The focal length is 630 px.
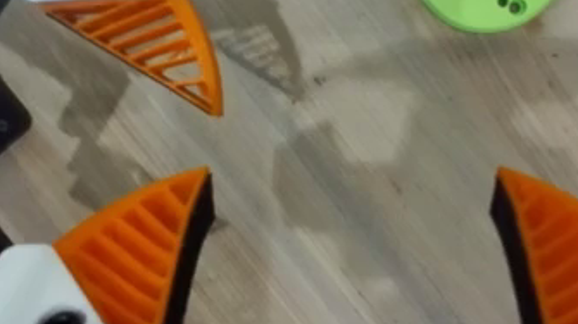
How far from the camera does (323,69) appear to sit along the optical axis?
1.293 ft

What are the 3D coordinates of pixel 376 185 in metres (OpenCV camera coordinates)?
(0.057, 0.015, 0.405)

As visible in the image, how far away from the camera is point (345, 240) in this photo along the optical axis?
417mm

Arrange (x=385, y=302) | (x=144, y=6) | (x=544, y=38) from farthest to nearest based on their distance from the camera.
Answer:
(x=385, y=302)
(x=544, y=38)
(x=144, y=6)

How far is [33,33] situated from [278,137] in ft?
0.567

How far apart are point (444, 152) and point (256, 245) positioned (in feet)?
0.458

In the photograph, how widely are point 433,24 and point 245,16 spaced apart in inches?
4.58

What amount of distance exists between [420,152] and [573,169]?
0.315 feet

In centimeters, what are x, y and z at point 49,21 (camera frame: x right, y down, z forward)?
(-15.4, -9.1, 41.8)

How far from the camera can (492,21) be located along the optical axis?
0.352 m

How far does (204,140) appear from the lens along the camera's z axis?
1.371 feet

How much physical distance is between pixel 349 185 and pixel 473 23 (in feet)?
0.420

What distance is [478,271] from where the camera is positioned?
0.407 m

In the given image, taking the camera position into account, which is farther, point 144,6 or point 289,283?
point 289,283

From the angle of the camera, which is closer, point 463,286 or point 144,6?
point 144,6

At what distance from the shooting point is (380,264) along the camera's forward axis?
1.369 feet

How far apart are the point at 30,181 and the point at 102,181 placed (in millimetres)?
52

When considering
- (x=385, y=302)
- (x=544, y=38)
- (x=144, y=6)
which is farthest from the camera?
(x=385, y=302)

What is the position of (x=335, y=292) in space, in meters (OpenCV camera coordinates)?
(0.032, 0.088, 0.427)

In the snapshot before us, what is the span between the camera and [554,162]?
38.4 centimetres

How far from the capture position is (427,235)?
0.407 metres

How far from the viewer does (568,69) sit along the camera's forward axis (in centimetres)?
37.0

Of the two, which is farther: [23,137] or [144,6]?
[23,137]
